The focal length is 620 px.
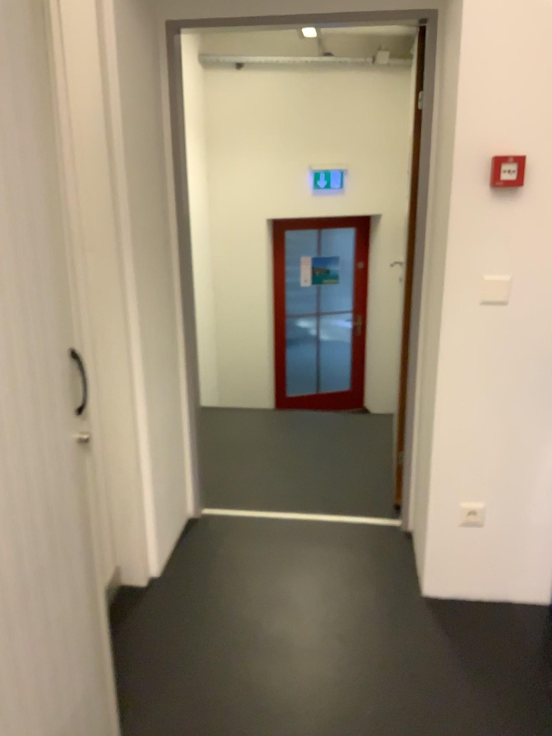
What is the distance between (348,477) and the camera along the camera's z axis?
3.16m

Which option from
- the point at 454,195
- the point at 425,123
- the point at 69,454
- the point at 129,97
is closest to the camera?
the point at 69,454

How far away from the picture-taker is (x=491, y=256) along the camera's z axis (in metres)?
1.90

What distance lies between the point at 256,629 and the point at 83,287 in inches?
50.9

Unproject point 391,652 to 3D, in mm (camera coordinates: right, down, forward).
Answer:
(381, 959, 2014)

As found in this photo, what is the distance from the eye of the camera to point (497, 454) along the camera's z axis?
2.10m

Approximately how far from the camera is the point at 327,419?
3914mm

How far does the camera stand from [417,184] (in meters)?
2.30

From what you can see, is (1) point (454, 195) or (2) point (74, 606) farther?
(1) point (454, 195)

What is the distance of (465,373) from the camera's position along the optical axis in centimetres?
203

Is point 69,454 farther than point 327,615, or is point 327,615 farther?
point 327,615

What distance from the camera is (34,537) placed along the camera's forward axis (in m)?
1.17

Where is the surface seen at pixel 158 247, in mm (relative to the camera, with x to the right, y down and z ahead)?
(-432, -417, 2275)

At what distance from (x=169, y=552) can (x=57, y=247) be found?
1.66 meters

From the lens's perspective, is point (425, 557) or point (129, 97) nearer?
point (129, 97)

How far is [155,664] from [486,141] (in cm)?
191

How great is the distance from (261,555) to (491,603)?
90cm

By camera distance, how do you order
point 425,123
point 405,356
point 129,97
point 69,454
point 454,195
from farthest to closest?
point 405,356
point 425,123
point 129,97
point 454,195
point 69,454

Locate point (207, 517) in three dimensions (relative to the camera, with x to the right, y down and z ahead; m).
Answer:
(-0.31, 0.71, 2.78)

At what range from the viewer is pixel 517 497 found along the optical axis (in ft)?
7.00

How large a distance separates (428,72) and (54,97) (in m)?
1.48

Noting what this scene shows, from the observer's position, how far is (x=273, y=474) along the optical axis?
3207mm

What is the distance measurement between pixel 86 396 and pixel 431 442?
3.82ft
